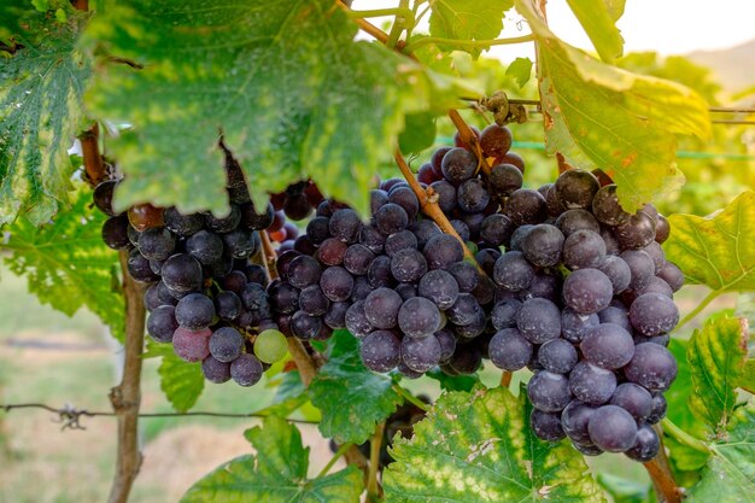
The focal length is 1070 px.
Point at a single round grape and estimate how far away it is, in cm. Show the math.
Pixel: (612, 428)
Endpoints: (592, 415), (633, 443)
Size in the image = √((633 - 592)² + (443 - 415)²) = 50 px
Physical size ≈ 1.9 cm
Depth = focal length × physical size / size in the image = 1070 × 1.9 / 50 = 40.7 cm
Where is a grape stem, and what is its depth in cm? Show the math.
Pixel: (432, 205)
Endpoints: (393, 155), (481, 273)
Size in the image = √((481 - 393)² + (273 - 155)²) = 147 px
Physical size ≈ 6.5 cm
Depth = focal length × physical size / size in the image = 1070 × 6.5 / 147 = 47.3 cm
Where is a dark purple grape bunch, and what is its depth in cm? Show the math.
Pixel: (587, 315)
Endpoints: (566, 173), (609, 450)
Size in the image = √((609 - 566)² + (450 - 173)²) = 280 px
Physical size ≈ 11.5 cm
Depth = focal length × physical size / size in the image = 1070 × 11.5 / 280 = 43.9 cm
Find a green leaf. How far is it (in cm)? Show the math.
Pixel: (485, 456)
Endpoints: (393, 446), (586, 466)
Size in the image = √((586 - 393)² + (466 - 446)²) = 194 px
Physical size ≈ 8.8 cm
Depth = focal length × physical size / size in the image = 1070 × 8.8 / 194 = 48.5 cm
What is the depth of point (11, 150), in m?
0.470
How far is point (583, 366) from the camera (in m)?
0.428
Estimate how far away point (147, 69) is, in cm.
38.7
